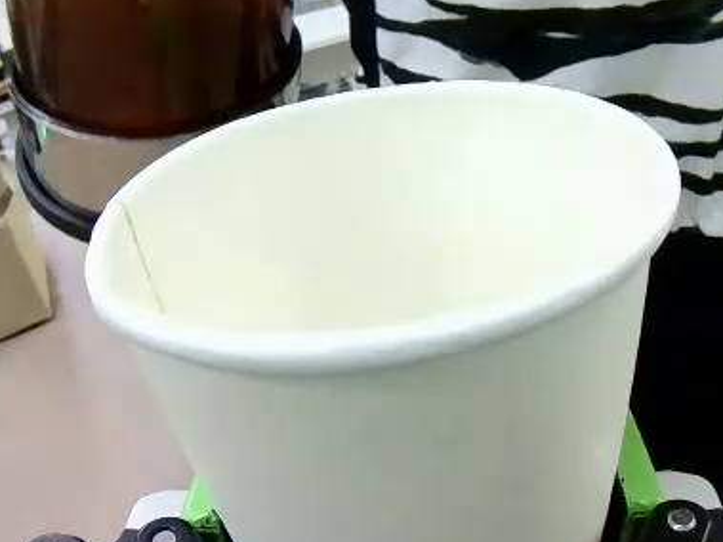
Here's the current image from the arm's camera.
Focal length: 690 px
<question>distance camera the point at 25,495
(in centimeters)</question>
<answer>34.7 cm.</answer>
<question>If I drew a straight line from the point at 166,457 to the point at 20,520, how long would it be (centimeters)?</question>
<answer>9.1 cm.</answer>
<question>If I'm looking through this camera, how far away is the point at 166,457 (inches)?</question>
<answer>14.1 in.</answer>
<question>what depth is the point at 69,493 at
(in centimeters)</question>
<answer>34.3 cm.</answer>
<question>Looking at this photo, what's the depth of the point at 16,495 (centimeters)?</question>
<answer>34.7 cm.</answer>
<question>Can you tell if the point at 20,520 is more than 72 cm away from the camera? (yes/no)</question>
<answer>No.</answer>
